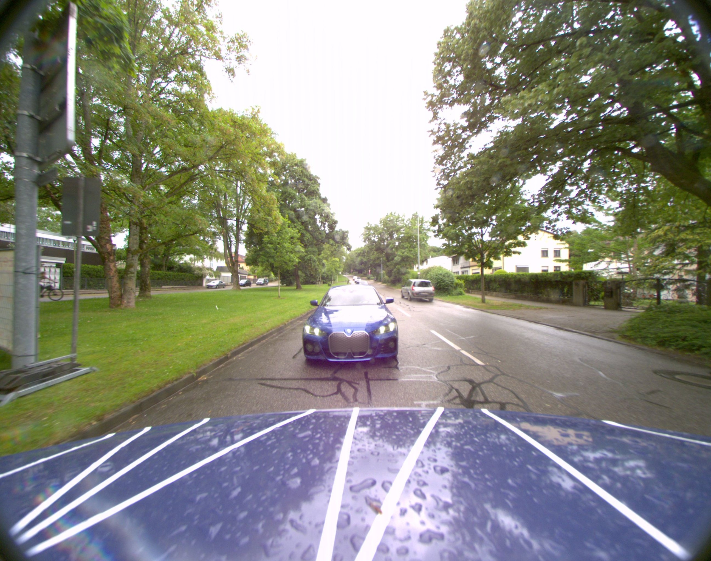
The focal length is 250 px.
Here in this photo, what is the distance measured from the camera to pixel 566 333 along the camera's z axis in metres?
7.86

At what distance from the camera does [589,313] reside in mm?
11166

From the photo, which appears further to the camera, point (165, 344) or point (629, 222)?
point (629, 222)

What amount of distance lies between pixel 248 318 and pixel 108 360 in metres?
4.99

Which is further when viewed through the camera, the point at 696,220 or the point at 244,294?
the point at 244,294

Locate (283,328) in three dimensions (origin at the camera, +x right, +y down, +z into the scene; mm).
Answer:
(-2542, 1548, 8630)

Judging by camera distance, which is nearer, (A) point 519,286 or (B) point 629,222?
(B) point 629,222

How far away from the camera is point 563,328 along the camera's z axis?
8.53 metres

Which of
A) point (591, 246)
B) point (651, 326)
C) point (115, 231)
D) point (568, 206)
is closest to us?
point (651, 326)

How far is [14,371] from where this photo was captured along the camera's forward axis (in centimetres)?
388

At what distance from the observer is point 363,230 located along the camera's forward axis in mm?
48551

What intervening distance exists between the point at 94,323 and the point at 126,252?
3.39 m

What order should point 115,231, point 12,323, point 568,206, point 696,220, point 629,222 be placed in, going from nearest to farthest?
1. point 12,323
2. point 696,220
3. point 629,222
4. point 568,206
5. point 115,231

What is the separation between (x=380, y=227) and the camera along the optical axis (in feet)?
146

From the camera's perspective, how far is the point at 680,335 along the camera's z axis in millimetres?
5471

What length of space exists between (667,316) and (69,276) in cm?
1301

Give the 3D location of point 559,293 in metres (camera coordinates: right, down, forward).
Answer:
(11.69, 0.58, 14.38)

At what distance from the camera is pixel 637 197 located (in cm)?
944

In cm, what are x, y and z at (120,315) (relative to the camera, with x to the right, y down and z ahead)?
(-842, 115, 889)

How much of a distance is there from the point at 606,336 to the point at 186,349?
11.3m

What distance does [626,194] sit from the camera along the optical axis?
894cm

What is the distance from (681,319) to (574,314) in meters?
5.30

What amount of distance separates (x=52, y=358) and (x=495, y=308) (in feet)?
54.4
